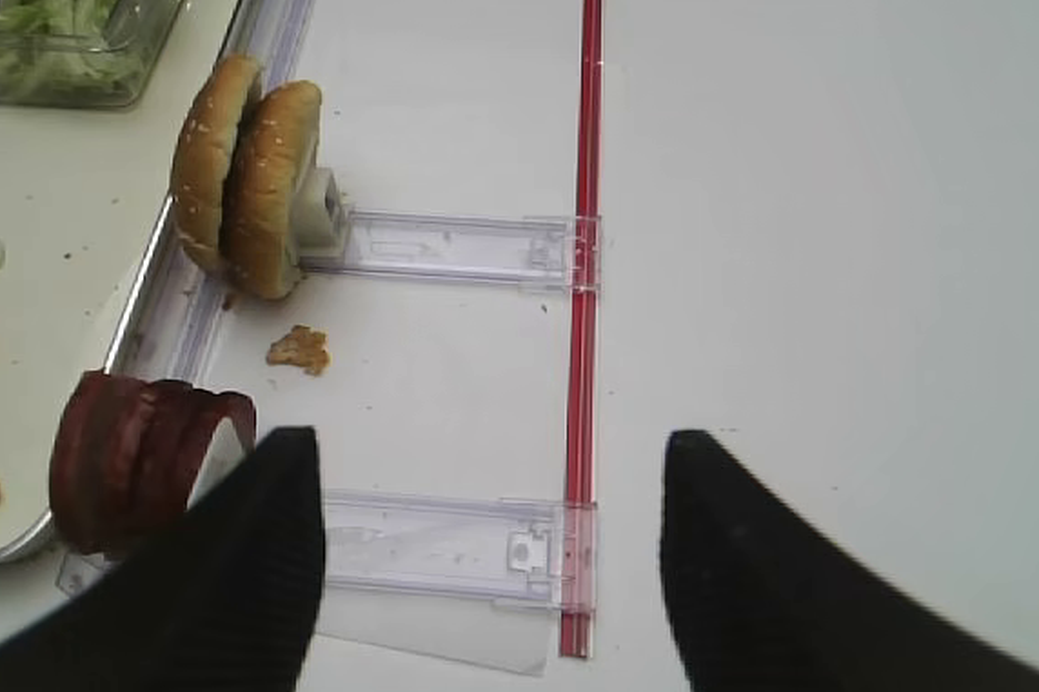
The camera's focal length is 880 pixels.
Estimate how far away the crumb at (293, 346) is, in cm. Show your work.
True size ≈ 2.6 cm
Endpoints: (273, 341), (331, 356)
Size in the image = √((331 - 273)² + (356 - 341)²) = 60 px
Distance = focal length × true size / size in the image = 880 × 2.6 / 60 = 38.1 cm
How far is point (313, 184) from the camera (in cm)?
36.5
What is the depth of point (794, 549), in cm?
8.5
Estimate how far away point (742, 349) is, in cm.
37.2
